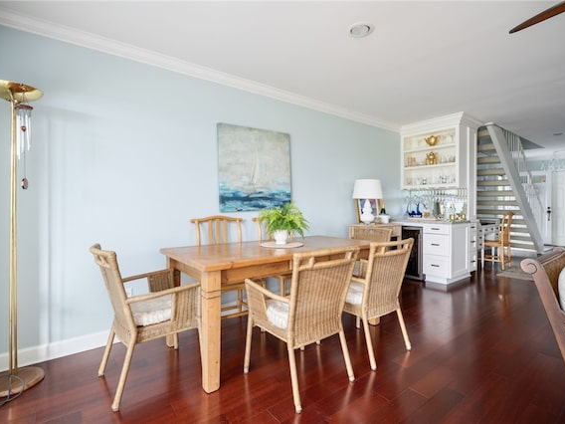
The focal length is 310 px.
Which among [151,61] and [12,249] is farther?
[151,61]

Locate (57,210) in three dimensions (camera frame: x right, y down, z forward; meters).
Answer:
(-1.70, -0.01, 2.36)

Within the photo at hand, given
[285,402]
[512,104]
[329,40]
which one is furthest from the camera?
[512,104]

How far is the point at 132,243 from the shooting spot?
2656 millimetres

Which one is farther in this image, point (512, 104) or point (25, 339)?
point (512, 104)

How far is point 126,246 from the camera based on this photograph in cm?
263

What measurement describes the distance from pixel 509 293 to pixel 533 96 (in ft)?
8.20

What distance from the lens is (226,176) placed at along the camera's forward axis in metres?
3.16

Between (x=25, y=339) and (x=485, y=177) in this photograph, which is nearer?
(x=25, y=339)

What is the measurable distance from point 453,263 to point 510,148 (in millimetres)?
3373

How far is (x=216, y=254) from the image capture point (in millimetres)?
2274

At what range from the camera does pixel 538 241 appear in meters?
5.97

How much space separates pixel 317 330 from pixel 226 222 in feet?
5.32

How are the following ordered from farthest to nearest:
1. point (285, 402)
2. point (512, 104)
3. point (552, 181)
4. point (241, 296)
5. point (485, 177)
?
point (552, 181)
point (485, 177)
point (512, 104)
point (241, 296)
point (285, 402)

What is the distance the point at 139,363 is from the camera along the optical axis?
2.23 meters

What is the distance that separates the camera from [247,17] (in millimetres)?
2197

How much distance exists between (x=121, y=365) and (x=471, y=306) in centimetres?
345

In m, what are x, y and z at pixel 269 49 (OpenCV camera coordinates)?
(-0.11, -1.40, 2.63)

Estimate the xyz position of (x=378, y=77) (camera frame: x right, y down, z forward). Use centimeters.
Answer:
(101, -142, 319)

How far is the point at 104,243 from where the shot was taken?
2.54 metres

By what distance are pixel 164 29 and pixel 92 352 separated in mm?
2556

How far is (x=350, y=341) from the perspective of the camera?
253cm

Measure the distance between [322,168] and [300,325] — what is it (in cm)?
265
